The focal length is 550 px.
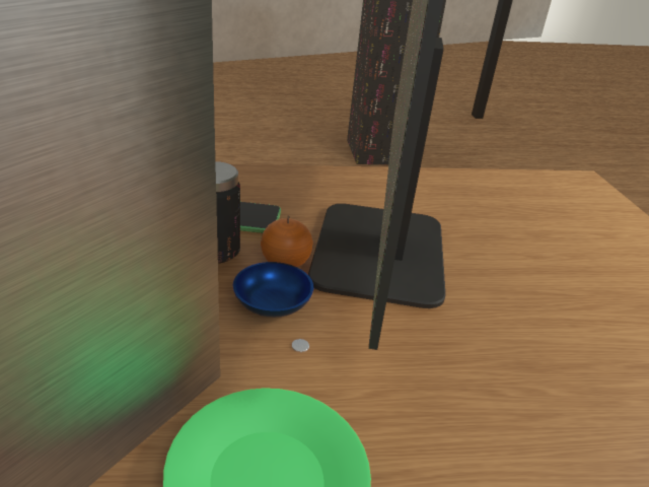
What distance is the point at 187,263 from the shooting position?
1.429ft

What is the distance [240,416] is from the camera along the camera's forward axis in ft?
1.62

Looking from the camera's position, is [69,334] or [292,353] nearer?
[69,334]

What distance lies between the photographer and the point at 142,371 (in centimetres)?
43.8

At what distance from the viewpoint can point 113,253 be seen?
1.196ft

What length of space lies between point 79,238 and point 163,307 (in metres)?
0.11

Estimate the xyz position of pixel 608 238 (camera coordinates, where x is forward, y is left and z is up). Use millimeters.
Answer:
(849, -421, 7)

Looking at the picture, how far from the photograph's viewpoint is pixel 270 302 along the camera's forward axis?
64.4 centimetres

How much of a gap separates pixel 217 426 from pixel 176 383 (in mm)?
53

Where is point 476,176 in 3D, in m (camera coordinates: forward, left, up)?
(1.001, -0.268, 0.120)

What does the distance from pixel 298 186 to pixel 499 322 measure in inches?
15.73

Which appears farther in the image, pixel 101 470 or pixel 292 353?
pixel 292 353

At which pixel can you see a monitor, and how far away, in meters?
(360, 225), 0.800 meters

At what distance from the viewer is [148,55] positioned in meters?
0.33

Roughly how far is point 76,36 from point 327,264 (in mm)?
466

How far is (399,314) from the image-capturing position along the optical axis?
2.149 ft

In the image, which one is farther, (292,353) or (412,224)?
(412,224)

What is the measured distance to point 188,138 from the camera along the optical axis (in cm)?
38.5

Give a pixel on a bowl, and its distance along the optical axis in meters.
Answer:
(273, 288), 0.667 meters
